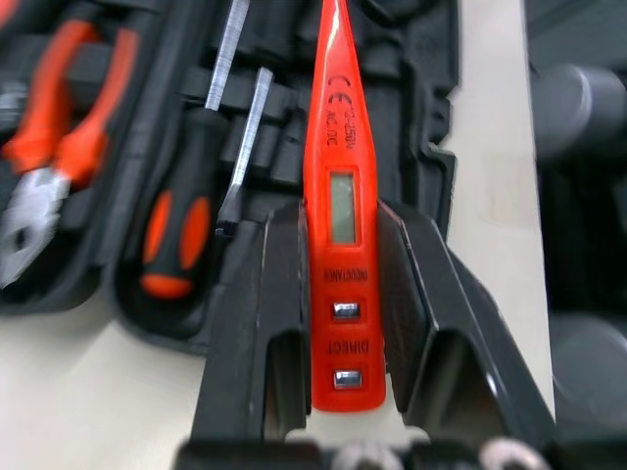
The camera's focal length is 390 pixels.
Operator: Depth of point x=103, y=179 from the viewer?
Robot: 18.7 centimetres
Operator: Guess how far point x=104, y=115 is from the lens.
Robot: 19.5 centimetres
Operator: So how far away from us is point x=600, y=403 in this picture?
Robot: 29.2 centimetres
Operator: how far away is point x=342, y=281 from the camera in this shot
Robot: 8.5 centimetres
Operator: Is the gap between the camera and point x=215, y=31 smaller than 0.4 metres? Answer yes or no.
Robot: yes
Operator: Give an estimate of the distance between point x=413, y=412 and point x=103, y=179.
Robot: 17.9 centimetres
